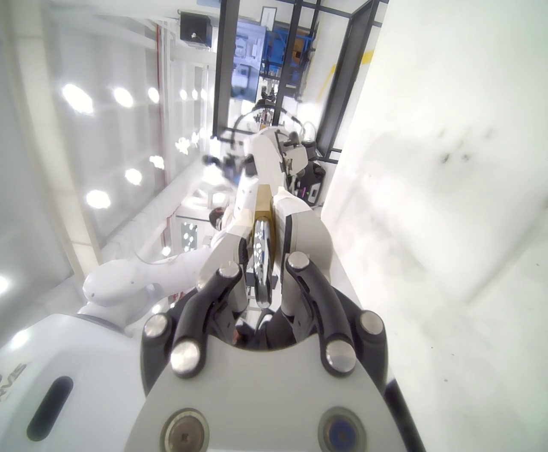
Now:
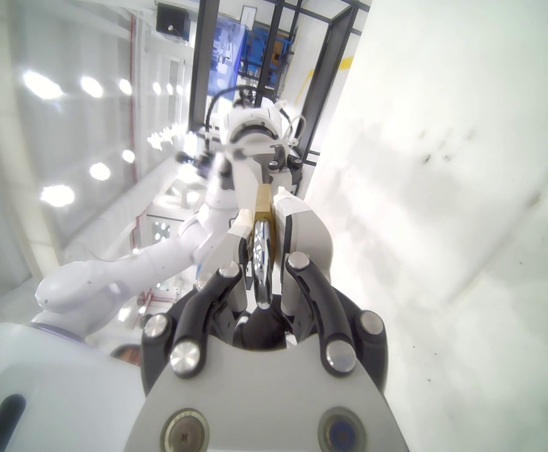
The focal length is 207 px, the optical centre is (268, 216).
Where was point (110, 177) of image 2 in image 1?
[142, 181]
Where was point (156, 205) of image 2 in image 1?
[185, 206]
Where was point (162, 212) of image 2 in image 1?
[189, 213]
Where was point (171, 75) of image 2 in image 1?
[196, 81]
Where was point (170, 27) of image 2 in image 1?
[193, 35]
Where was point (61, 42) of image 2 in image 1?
[93, 56]
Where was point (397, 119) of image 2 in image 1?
[417, 117]
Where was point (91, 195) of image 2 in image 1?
[126, 198]
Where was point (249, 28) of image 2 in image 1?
[269, 29]
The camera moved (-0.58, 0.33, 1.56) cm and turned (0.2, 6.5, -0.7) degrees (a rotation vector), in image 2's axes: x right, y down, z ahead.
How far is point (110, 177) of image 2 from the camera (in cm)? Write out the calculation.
In image 1: (142, 181)
Lens distortion: small
Corrected for the turn = (142, 181) rotated by (-0.2, -6.5, 0.7) degrees = (108, 177)
Shift in x = 108 - 110 = -2 px, too small to triangulate
Depth by eye ~ 419.2 cm
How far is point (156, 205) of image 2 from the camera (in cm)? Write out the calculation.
In image 1: (185, 206)
Lens distortion: small
Corrected for the turn = (185, 206) rotated by (-0.2, -6.5, 0.7) degrees = (156, 205)
Shift in x = 156 - 156 = 0 px, too small to triangulate
Depth by eye ~ 543.0 cm
